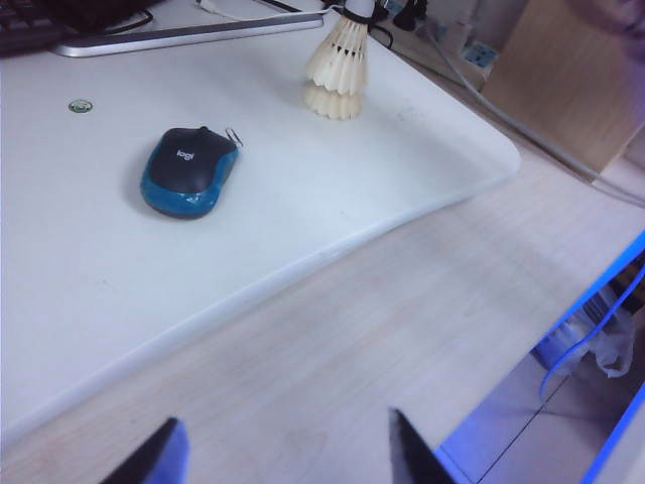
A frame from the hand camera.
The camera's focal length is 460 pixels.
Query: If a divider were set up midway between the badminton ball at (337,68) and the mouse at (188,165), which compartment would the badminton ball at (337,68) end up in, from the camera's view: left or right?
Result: right
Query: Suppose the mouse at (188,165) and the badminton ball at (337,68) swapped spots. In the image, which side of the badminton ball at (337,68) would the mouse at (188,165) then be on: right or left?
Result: right
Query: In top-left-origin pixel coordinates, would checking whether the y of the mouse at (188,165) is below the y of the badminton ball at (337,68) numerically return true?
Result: no
